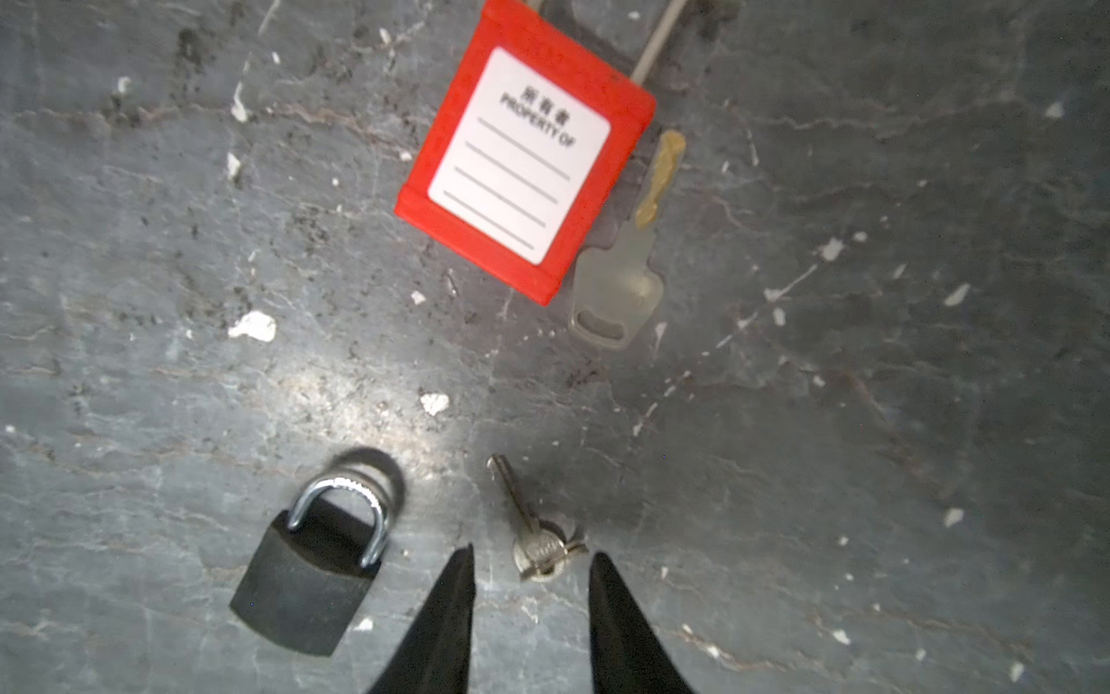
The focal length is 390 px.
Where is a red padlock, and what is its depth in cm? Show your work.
Position in the image: (528, 162)
Edge pixels: (443, 102), (608, 198)
Size in the image = sqrt((608 - 443)^2 + (198 - 102)^2) = 191 px
Real size: about 3.8 cm
Depth = focal length * real size / size in the image = 390 * 3.8 / 191 = 7.8 cm
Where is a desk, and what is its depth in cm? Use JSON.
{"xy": [901, 421], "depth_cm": 11.0}
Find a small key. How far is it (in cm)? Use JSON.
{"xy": [538, 544], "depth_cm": 11.7}
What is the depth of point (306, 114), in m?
0.097
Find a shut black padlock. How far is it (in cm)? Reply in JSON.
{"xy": [307, 583], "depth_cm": 10.6}
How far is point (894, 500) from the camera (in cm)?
11.4
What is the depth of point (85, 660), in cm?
12.4
